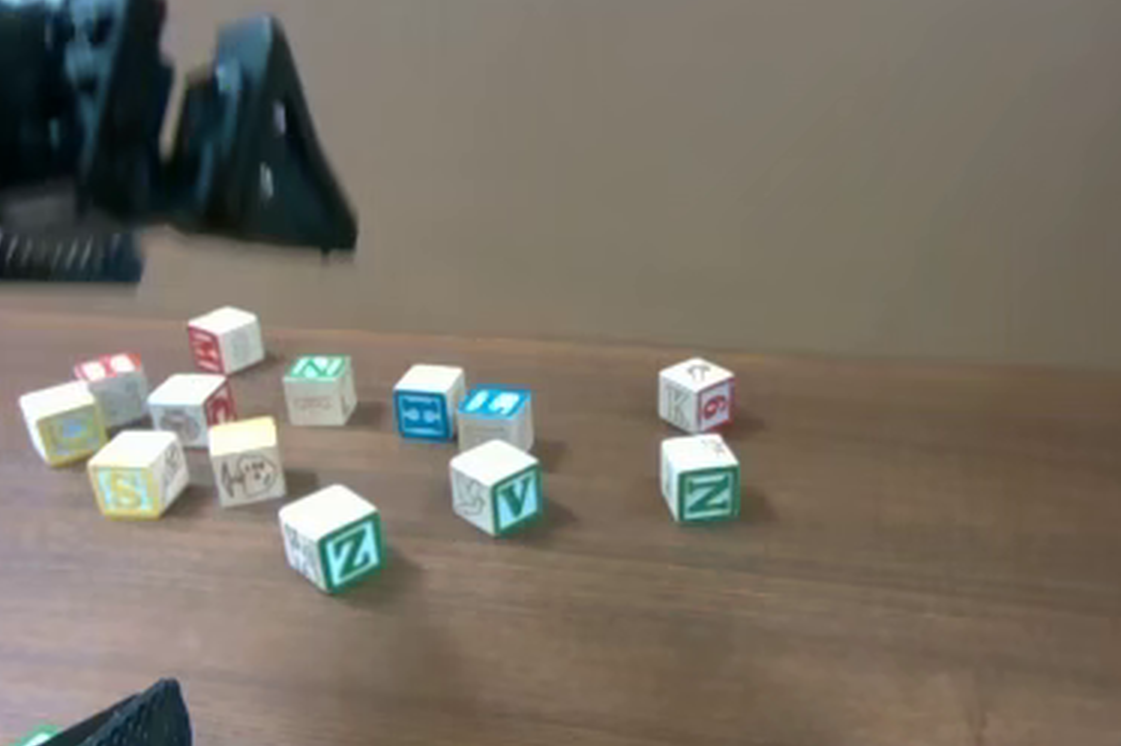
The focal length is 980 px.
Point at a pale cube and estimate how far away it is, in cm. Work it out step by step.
Location: (331, 522)
Endpoints: (288, 559), (378, 519)
Apparent span = sqrt((378 - 288)^2 + (559 - 519)^2) = 98 px
True span: about 4.2 cm
Depth = focal length * true span / apparent span = 980 * 4.2 / 98 = 42.0 cm
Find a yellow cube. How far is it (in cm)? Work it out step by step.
Location: (139, 468)
Endpoints: (137, 432), (137, 516)
Apparent span = 516 - 432 = 84 px
True span: about 4.0 cm
Depth = focal length * true span / apparent span = 980 * 4.0 / 84 = 46.7 cm
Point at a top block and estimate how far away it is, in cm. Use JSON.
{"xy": [226, 334], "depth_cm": 59.3}
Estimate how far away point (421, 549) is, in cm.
44.0
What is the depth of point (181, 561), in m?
0.429
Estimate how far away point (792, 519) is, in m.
0.465
